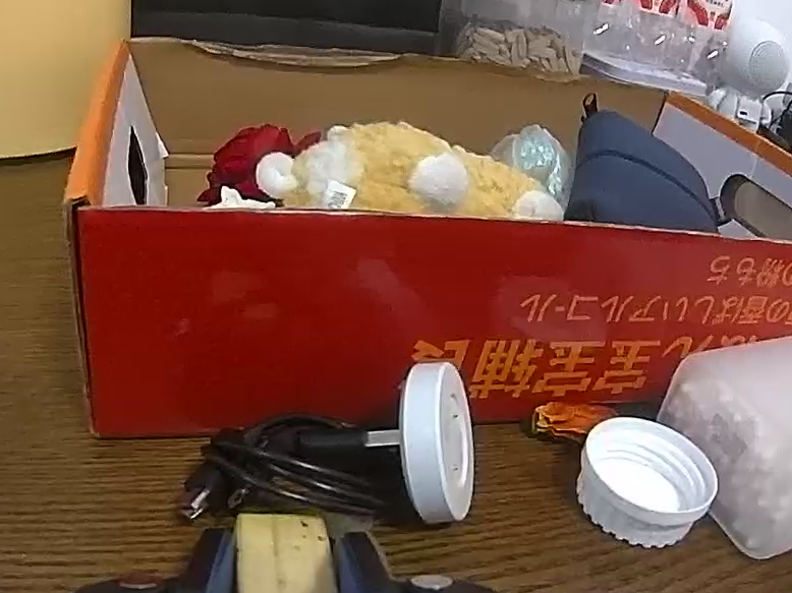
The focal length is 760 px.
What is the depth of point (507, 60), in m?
0.52
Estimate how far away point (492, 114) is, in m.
0.40
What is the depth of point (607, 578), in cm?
17.7
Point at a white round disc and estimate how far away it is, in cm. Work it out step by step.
Position in the image: (441, 441)
Edge pixels: (426, 362), (445, 523)
Size in the image = sqrt((445 - 426)^2 + (523 - 362)^2) = 162 px
True size: about 3.9 cm
Depth = focal length * true size / size in the image = 760 * 3.9 / 162 = 18.3 cm
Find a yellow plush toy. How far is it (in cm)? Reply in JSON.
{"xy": [395, 172], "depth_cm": 21.2}
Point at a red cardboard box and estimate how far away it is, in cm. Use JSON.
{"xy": [344, 324], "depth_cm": 19.4}
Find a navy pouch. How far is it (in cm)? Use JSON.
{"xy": [629, 177], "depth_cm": 25.4}
